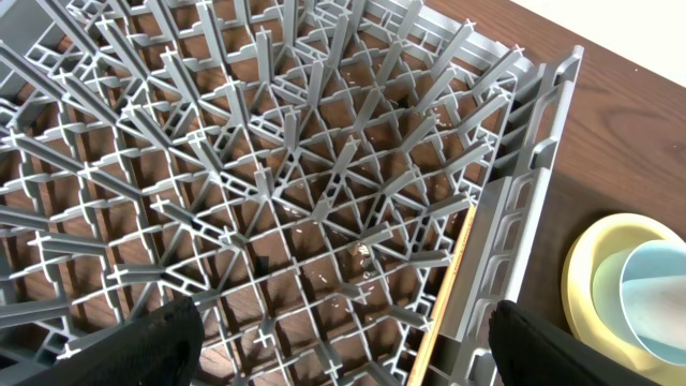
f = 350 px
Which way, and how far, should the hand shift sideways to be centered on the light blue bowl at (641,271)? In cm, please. Looks like 31.7 cm right.
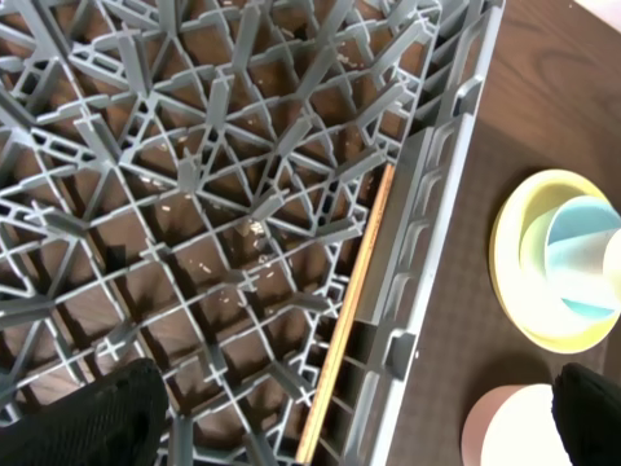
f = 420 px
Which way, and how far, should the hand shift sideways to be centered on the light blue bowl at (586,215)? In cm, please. Looks like 22.2 cm right.
